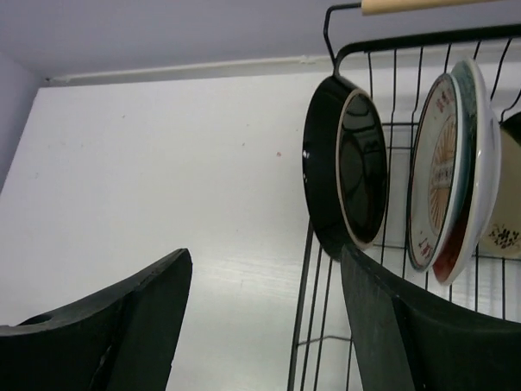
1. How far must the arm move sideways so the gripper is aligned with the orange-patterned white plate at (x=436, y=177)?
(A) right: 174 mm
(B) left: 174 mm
A
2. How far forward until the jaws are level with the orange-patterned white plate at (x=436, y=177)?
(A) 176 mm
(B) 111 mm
A
